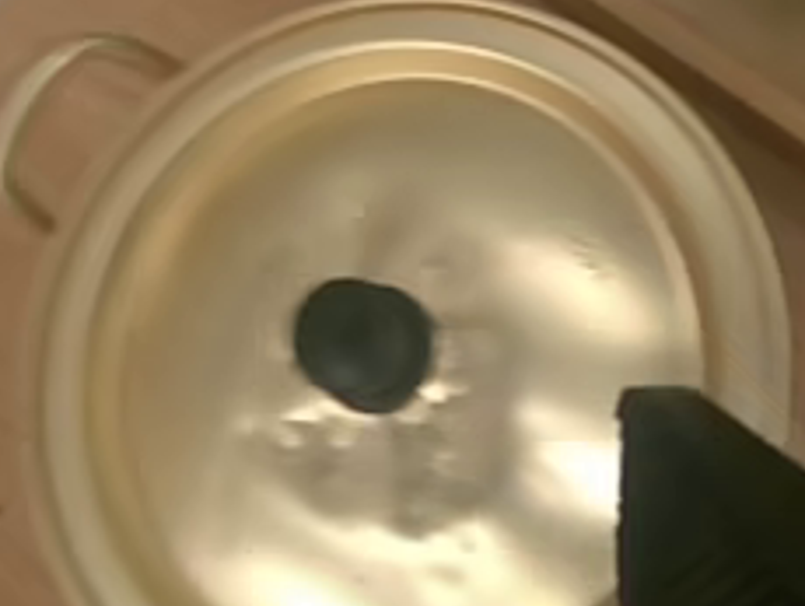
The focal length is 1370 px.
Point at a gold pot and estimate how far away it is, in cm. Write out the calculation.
Position in the image: (369, 274)
Edge pixels: (32, 445), (786, 329)
Size in the image = √((786 − 32)² + (445 − 329)²) = 763 px
Actual size ≈ 16.8 cm
Distance from the camera = focal length × actual size / size in the image = 1370 × 16.8 / 763 = 30.2 cm
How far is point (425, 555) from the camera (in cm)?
28.3
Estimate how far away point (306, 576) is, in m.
0.29
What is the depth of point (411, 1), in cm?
31.8
